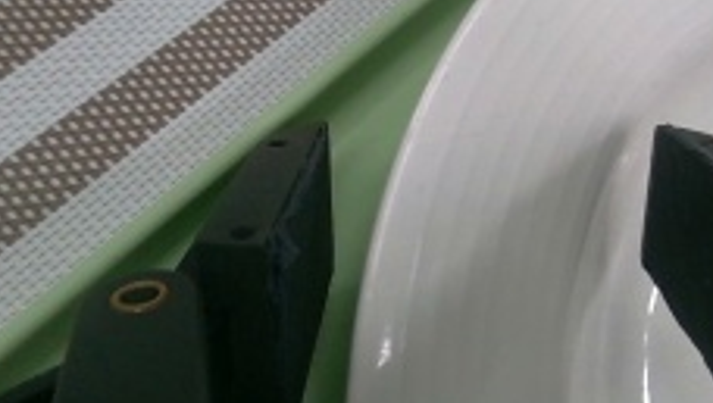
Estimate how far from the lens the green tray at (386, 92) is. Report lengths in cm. 12.4
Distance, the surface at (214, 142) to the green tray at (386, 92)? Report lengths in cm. 3.2
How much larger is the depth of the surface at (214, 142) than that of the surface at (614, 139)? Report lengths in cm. 2.1
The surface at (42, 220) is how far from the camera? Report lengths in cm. 11.2
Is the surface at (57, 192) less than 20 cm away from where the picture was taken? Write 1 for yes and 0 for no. 1
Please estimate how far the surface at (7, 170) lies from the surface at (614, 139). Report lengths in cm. 9.5
